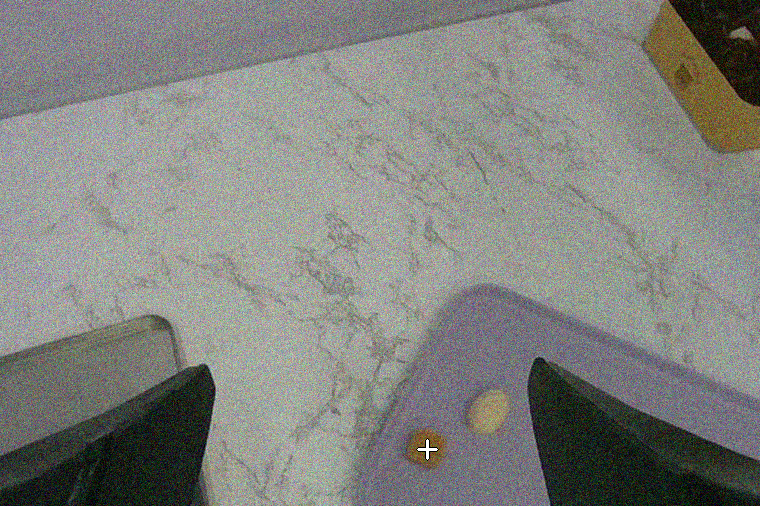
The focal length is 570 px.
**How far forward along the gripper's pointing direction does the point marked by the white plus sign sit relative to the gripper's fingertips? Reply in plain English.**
101 mm in the pointing direction.

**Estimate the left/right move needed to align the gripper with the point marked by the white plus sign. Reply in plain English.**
Roughly 40 mm to the right for the point marked by the white plus sign.

